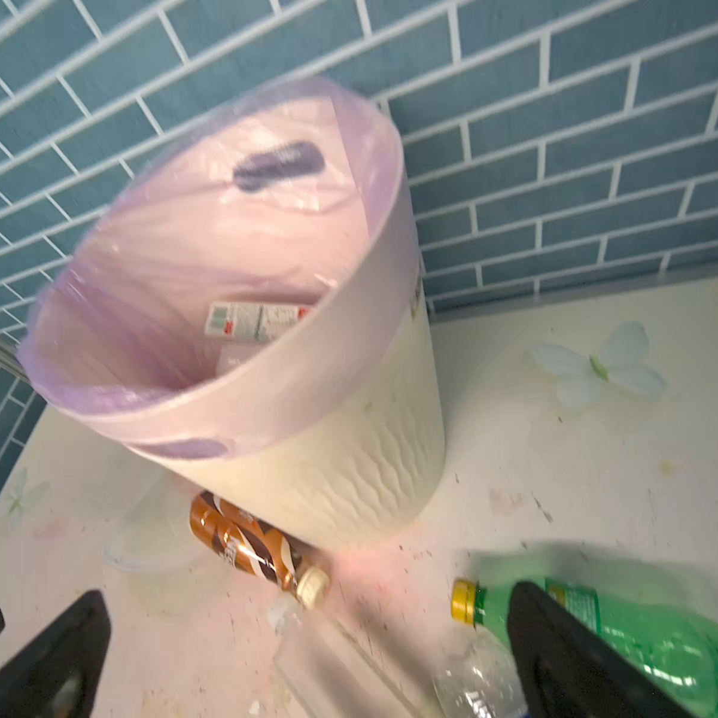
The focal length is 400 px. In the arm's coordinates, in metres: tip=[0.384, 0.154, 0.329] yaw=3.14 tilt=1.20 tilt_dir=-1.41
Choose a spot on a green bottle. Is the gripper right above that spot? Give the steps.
Green bottle: pixel (671, 641)
Spot straight below the gripper: (462, 698)
Error right in the picture ≈ 0.136 m
Error up in the picture ≈ 0.018 m
Picture right, in the arm's axes = (cos(yaw), sin(yaw)) = (cos(3.14), sin(3.14)) = (-1.000, 0.002)
Picture up, in the arm's axes = (-sin(yaw), cos(yaw)) = (-0.002, -1.000)
Move = error right × picture right + error up × picture up = 0.136 × (-1.000, 0.002) + 0.018 × (-0.002, -1.000) = (-0.136, -0.018) m
Target = tip + move = (0.384, 0.154) + (-0.136, -0.018) = (0.248, 0.136) m
Length of the move = √((-0.136)² + (-0.018)²) = 0.137 m
Lined up (within 0.02 m)? 0.137 ≥ 0.02, so no
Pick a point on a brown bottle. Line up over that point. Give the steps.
Brown bottle: pixel (243, 539)
Spot straight below the gripper: (462, 698)
Error right in the picture ≈ -0.175 m
Error up in the picture ≈ 0.124 m
Picture right, in the arm's axes = (cos(yaw), sin(yaw)) = (cos(3.14), sin(3.14)) = (-1.000, 0.002)
Picture up, in the arm's axes = (-sin(yaw), cos(yaw)) = (-0.002, -1.000)
Move = error right × picture right + error up × picture up = -0.175 × (-1.000, 0.002) + 0.124 × (-0.002, -1.000) = (0.175, -0.124) m
Target = tip + move = (0.384, 0.154) + (0.175, -0.124) = (0.559, 0.030) m
Length of the move = √(0.175² + (-0.124)²) = 0.214 m
Lined up before the move (within 0.02 m)? 0.214 ≥ 0.02, so no
